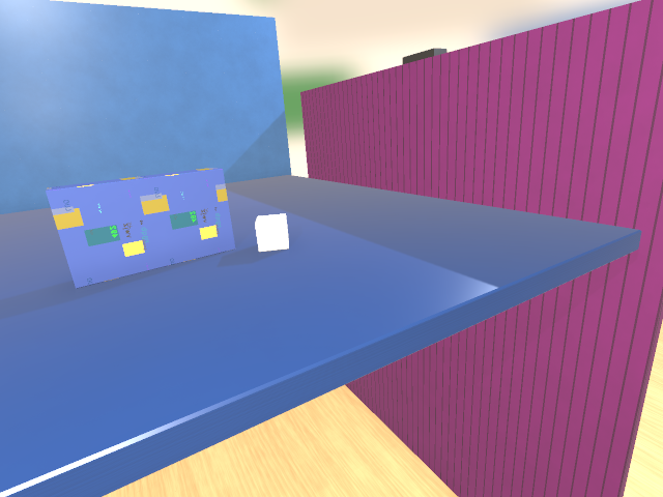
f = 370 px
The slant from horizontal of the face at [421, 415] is 90°.
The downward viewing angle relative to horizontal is 18°.
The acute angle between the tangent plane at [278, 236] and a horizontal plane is 90°.
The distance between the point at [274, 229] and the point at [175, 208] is 13.4 cm.
